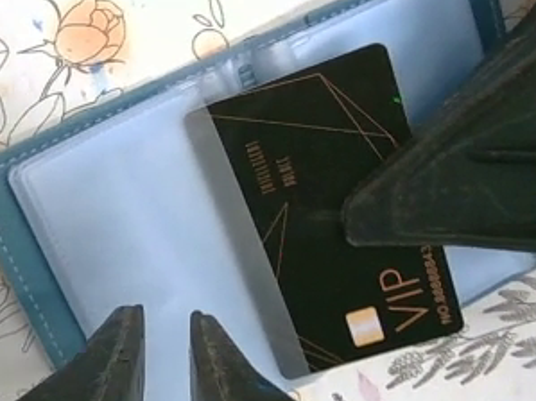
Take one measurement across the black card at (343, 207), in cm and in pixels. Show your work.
True size ≈ 8.3 cm
Edge pixels: (294, 73), (395, 347)
Apparent size = √((395 - 294)² + (347 - 73)²) = 292 px
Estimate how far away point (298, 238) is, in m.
0.19
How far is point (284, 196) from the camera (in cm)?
19.0
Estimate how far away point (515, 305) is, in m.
0.24
